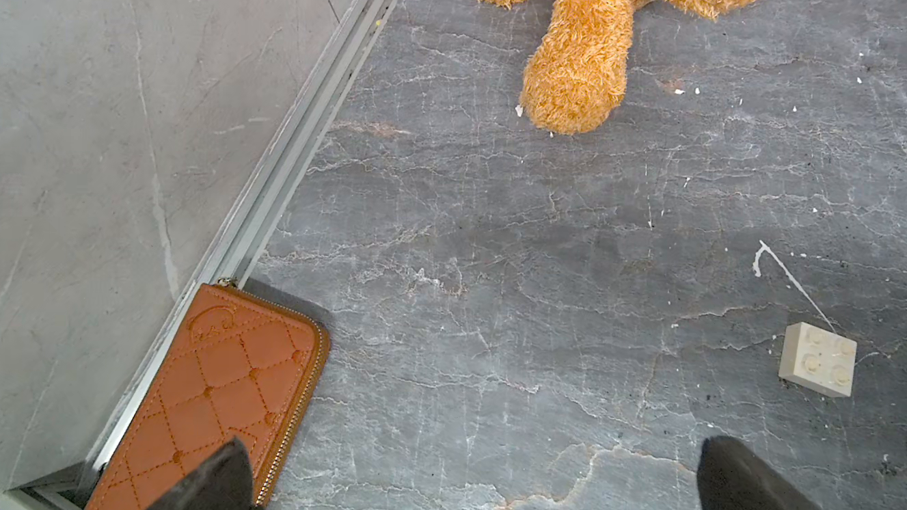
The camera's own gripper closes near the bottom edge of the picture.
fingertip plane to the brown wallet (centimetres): 16.4
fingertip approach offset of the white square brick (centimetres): 15.0
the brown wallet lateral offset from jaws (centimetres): 15.1 to the left
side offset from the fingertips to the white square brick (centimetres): 20.3 to the right
